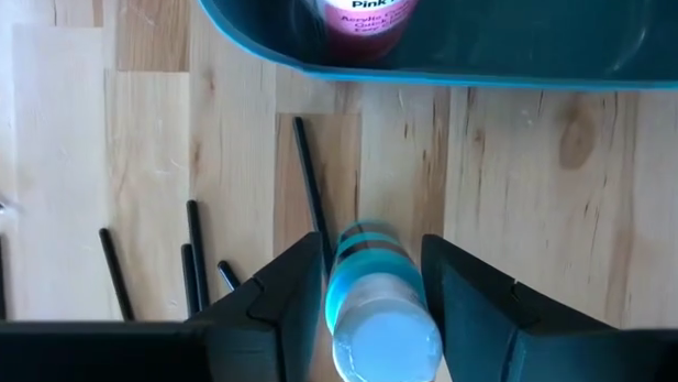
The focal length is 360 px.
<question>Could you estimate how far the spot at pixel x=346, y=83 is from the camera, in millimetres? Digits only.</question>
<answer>178</answer>
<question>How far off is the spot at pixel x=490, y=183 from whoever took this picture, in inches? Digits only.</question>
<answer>7.1</answer>
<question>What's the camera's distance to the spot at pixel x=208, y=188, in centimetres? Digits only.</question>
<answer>18.3</answer>
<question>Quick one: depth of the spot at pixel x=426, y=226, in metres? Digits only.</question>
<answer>0.182</answer>
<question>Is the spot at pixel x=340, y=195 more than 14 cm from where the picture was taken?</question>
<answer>yes</answer>
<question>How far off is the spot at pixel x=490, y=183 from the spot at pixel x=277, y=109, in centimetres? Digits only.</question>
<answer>11.4</answer>
